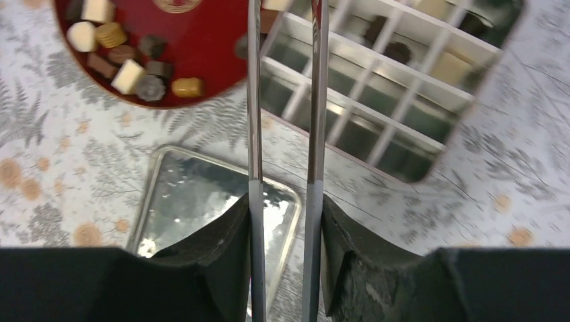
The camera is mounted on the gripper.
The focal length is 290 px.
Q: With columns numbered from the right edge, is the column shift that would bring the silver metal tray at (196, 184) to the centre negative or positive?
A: negative
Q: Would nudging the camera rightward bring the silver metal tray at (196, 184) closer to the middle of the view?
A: no
